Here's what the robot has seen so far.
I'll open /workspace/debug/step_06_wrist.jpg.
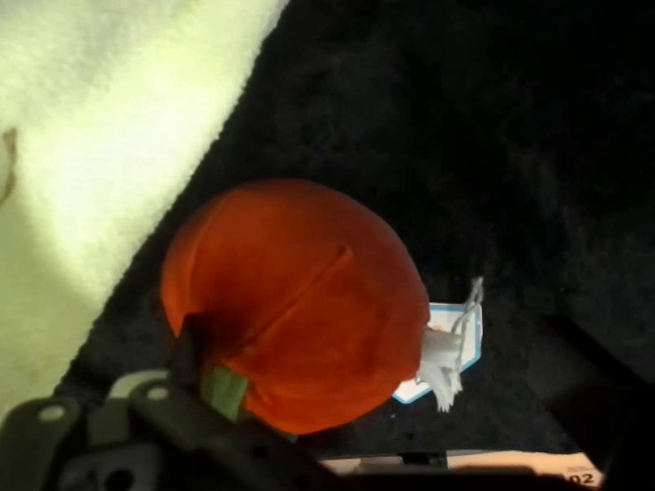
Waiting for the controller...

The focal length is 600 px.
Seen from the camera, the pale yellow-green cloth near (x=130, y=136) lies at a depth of 0.128 m.
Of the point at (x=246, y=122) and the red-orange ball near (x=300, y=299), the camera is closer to the red-orange ball near (x=300, y=299).
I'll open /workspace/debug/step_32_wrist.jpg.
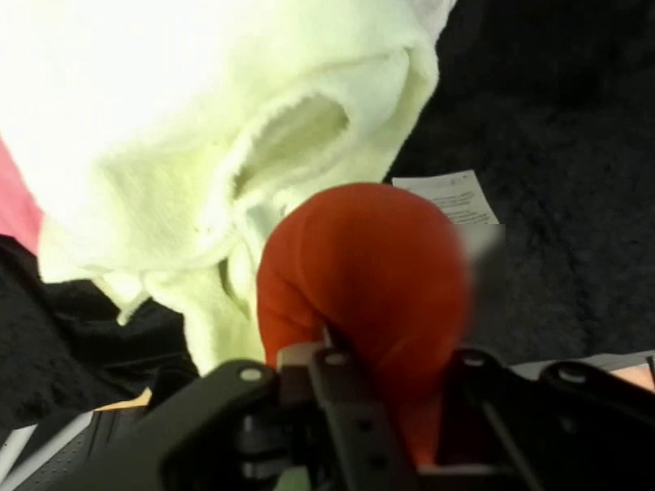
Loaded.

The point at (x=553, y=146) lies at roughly 0.318 m from the camera.
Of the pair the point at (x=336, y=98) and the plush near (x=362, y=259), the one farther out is the point at (x=336, y=98).
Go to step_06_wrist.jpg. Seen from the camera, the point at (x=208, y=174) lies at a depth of 0.210 m.
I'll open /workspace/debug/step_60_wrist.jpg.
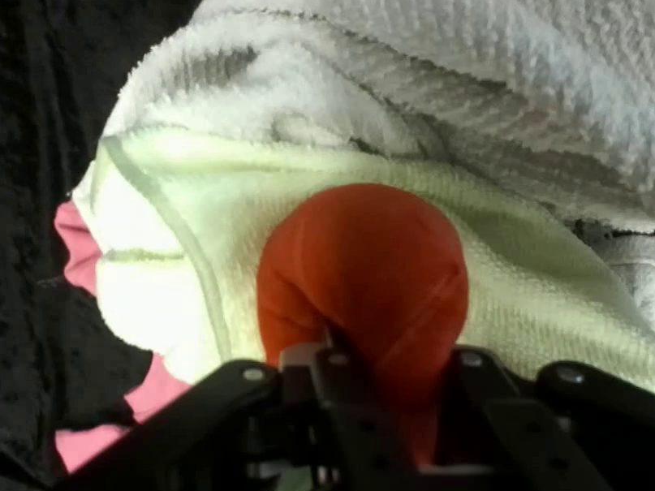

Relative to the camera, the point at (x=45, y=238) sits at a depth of 0.298 m.
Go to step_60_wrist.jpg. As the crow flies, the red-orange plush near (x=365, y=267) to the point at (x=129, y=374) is 0.233 m.
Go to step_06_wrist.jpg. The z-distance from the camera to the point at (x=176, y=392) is 0.112 m.
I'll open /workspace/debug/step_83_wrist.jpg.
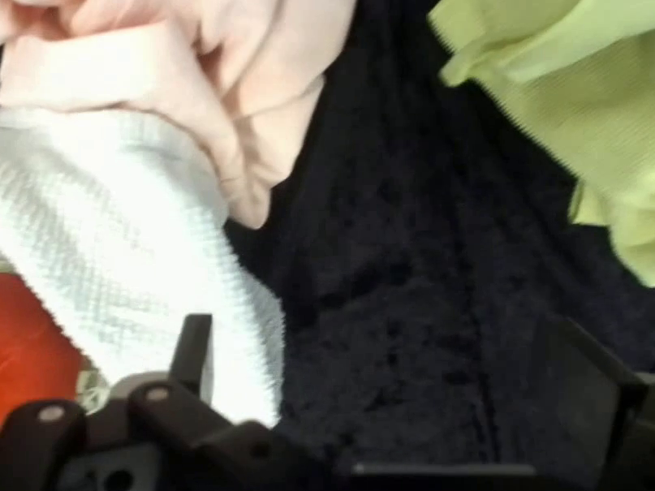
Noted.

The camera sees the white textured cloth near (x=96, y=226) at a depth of 0.250 m.
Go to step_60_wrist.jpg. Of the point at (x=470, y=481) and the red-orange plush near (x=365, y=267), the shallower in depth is the point at (x=470, y=481).
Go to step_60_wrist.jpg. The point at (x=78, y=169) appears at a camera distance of 0.281 m.
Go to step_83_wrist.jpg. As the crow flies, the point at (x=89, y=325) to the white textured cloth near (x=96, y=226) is 0.044 m.
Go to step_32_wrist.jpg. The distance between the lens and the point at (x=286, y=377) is 0.123 m.
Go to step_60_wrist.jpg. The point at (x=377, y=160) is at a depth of 0.181 m.
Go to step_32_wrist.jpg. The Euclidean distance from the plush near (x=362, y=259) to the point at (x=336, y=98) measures 0.069 m.
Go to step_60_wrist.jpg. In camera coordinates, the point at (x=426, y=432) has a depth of 0.132 m.
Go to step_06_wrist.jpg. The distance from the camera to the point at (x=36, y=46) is 0.106 m.
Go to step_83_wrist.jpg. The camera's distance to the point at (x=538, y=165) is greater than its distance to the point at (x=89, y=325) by 0.068 m.
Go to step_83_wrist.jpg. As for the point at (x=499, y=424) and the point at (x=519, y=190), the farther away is the point at (x=499, y=424).
